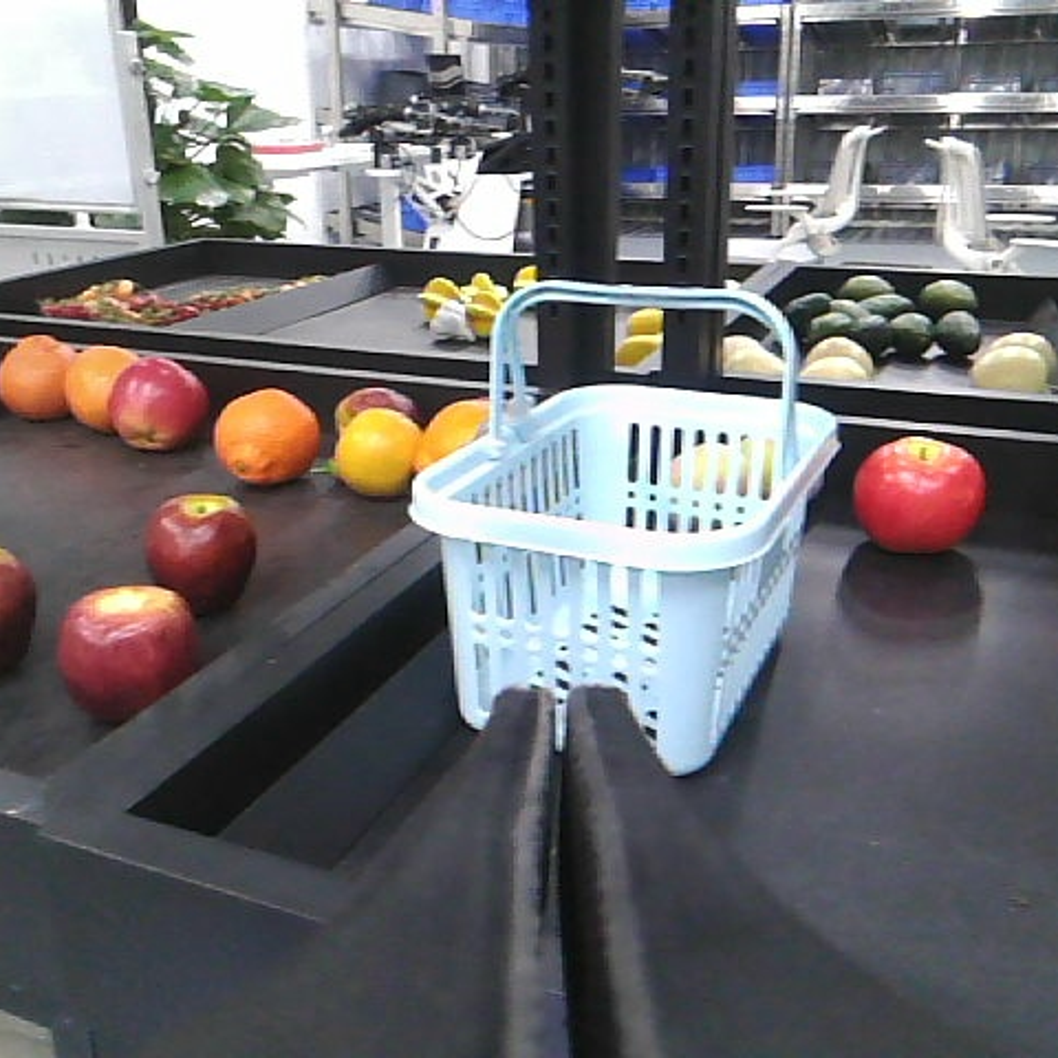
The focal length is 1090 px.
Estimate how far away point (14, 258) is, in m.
2.27
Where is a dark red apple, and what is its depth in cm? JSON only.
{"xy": [128, 640], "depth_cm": 62.5}
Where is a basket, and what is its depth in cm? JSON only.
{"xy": [618, 556], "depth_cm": 51.8}
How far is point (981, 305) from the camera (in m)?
1.68
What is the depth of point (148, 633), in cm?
63.1
